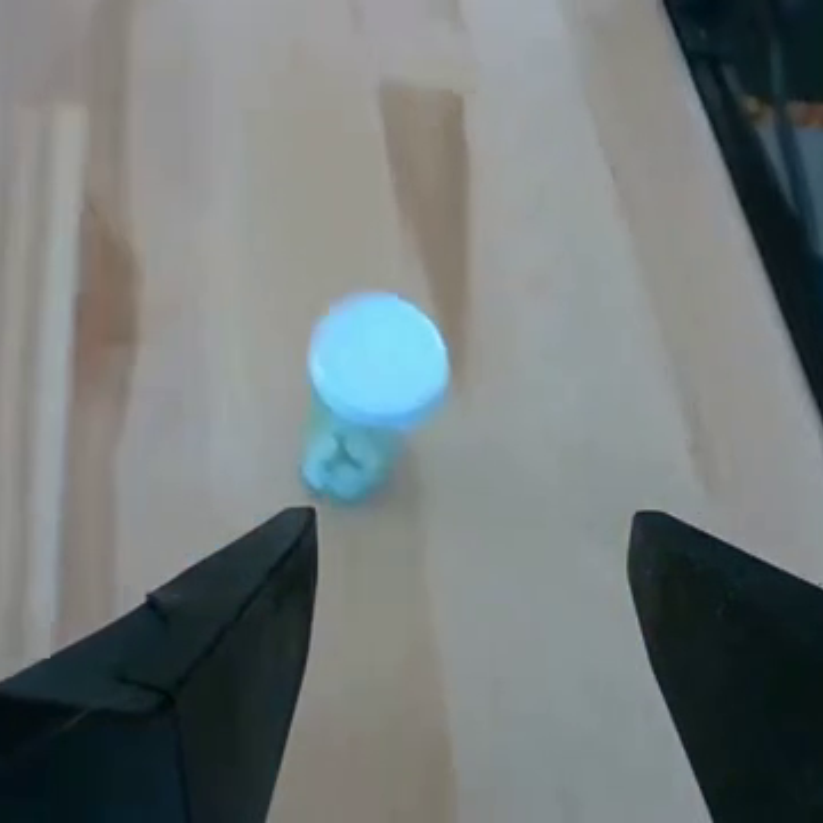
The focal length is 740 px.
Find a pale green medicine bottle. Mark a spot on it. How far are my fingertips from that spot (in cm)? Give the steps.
Where the fingertips would meet: at (489, 546), depth ≈ 11.0 cm
Pale green medicine bottle: at (378, 346), depth ≈ 14.7 cm
Ahead = object depth − fingertip depth = 14.7 − 11.0 = 3.7 cm
Right of the fingertips ≈ -1.8 cm
Down from the fingertips ≈ -3.3 cm
Total distance = √(ahead² + right² + down²) = √(3.7² + (-1.8)² + (-3.3)²) = 5.3 cm
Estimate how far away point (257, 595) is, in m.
0.07
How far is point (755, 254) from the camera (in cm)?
27.5
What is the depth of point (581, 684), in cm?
19.8
